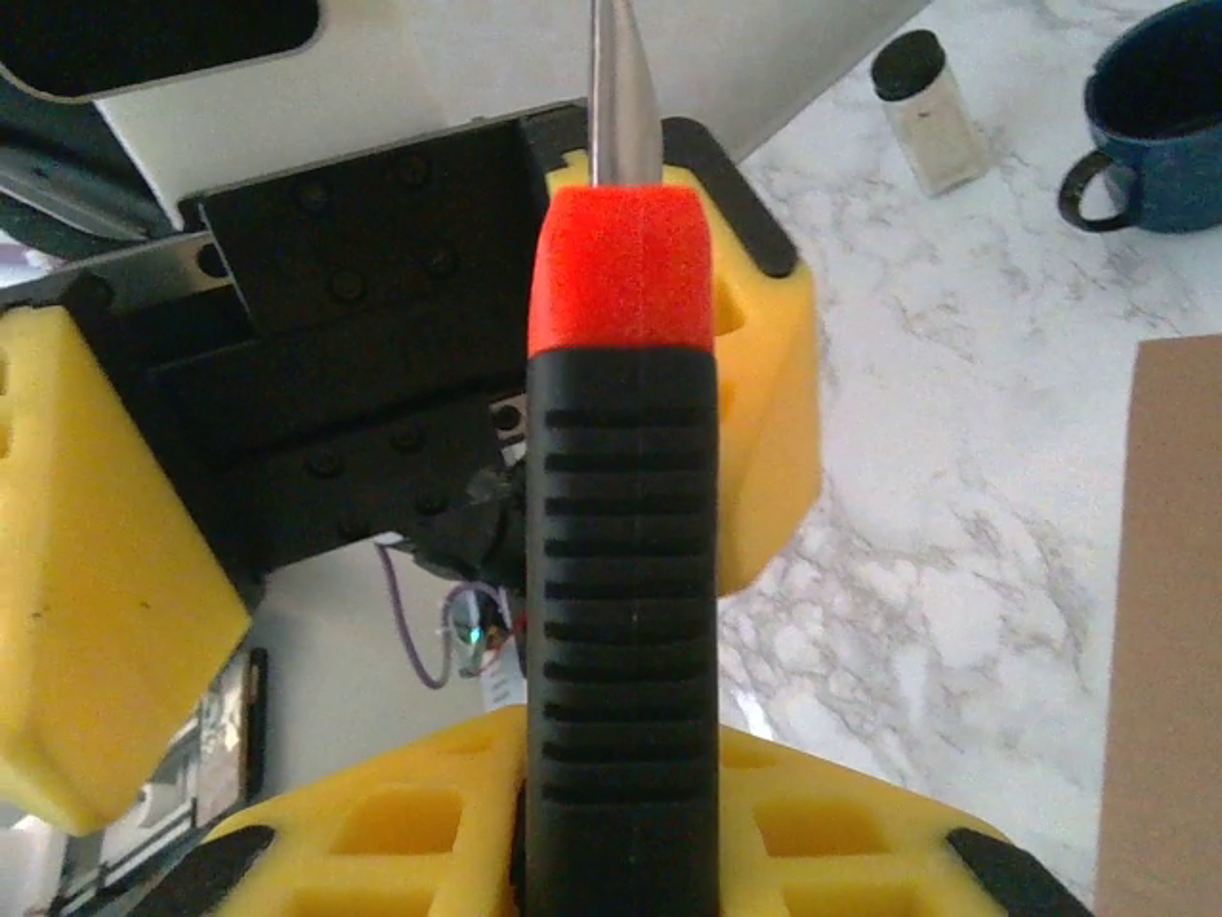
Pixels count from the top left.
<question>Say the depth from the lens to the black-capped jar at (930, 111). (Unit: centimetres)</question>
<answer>46.8 cm</answer>
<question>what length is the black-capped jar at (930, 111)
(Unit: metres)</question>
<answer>0.109 m</answer>
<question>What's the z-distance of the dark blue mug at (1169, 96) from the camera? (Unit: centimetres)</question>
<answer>42.4 cm</answer>
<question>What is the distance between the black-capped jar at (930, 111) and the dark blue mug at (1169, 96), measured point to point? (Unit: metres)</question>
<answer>0.125 m</answer>
